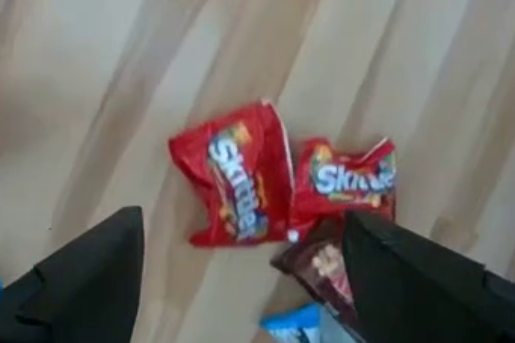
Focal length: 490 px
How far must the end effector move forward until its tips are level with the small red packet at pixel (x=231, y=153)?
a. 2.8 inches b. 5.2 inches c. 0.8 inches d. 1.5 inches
b. 5.2 inches
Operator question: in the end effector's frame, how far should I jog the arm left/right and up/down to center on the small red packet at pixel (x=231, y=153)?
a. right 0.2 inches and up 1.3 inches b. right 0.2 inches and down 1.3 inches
b. right 0.2 inches and down 1.3 inches
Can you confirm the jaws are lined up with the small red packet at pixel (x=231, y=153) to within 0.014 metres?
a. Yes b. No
b. No
